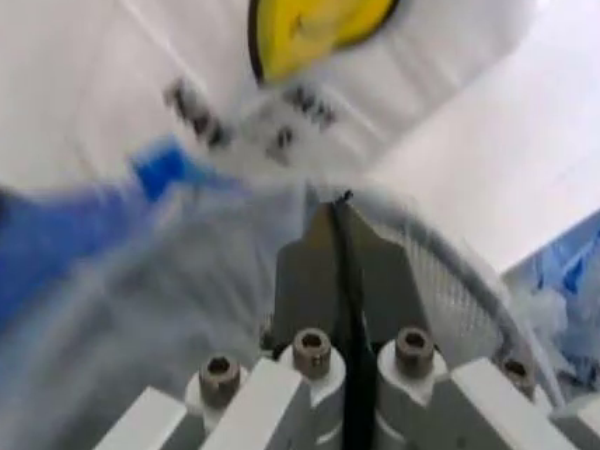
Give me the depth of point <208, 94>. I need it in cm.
About 27.7 centimetres.
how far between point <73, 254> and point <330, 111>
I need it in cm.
About 27.5 centimetres.
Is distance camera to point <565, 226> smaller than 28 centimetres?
No.
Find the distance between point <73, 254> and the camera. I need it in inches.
About 6.5 inches.
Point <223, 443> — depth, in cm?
About 6.6 centimetres.
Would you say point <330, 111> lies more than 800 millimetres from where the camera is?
No.
